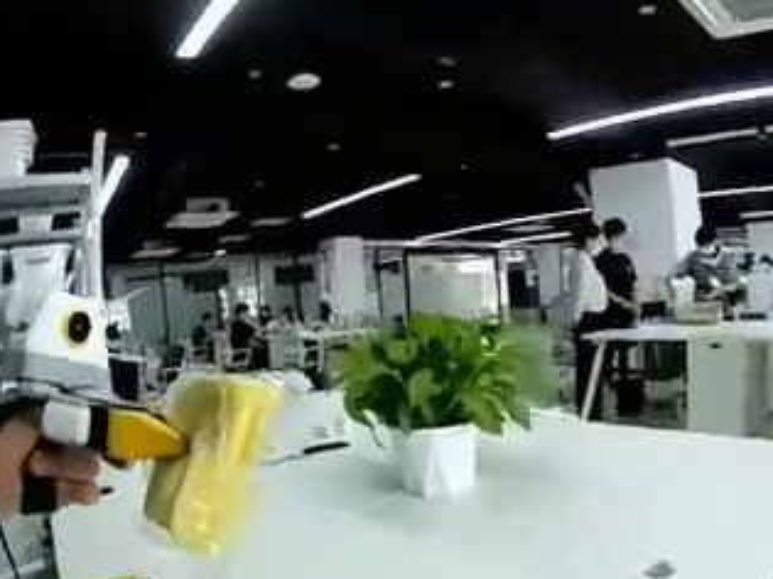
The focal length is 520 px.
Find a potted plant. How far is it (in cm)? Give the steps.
Position in the image: (442, 379)
Opposite edges: (390, 431), (513, 334)
Span in pixels = √((513 − 390)² + (431 − 334)²) = 157 px
Actual span ≈ 26.9 cm
Distance from the camera = focal length × actual span ÷ span in pixels = 520 × 26.9 ÷ 157 = 89.1 cm
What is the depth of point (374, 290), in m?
5.715
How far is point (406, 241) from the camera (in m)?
5.684
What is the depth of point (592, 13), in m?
2.409
